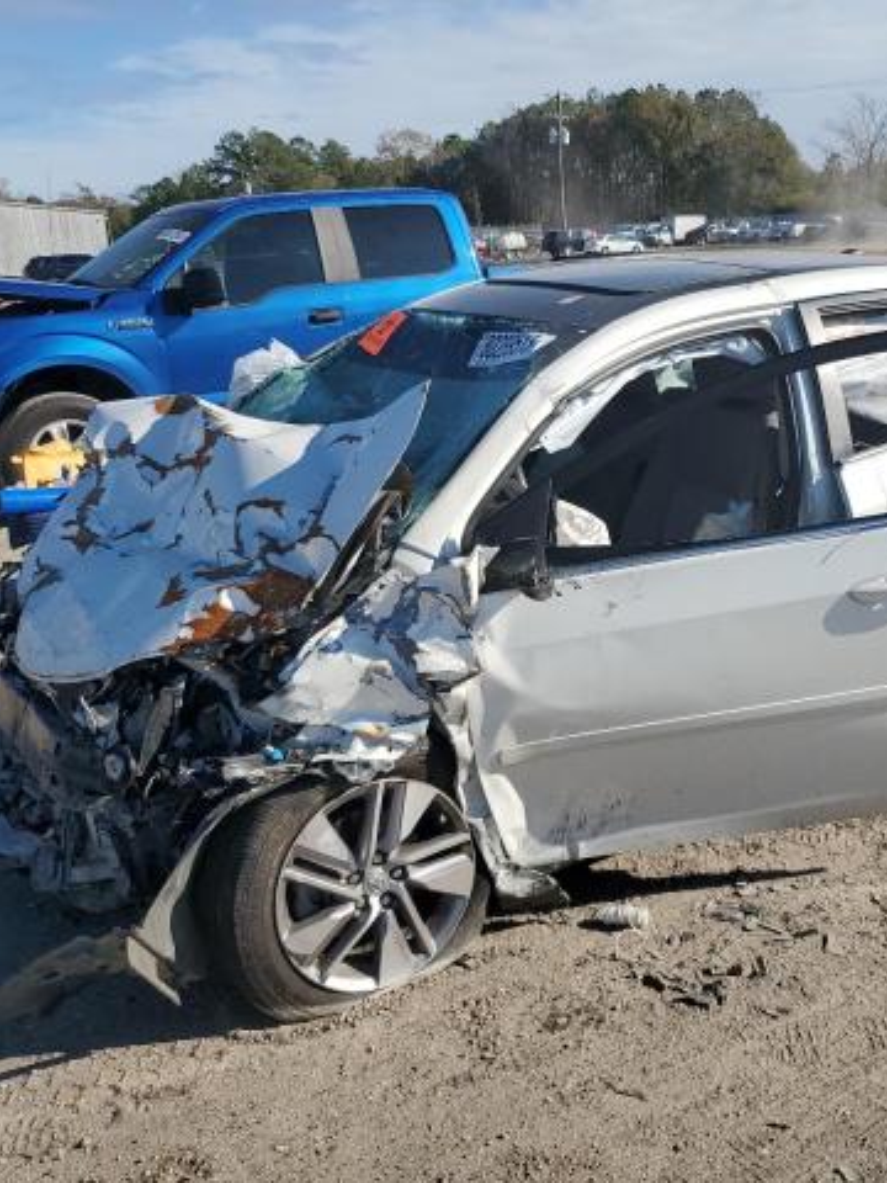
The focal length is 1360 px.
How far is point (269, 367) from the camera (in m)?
5.297
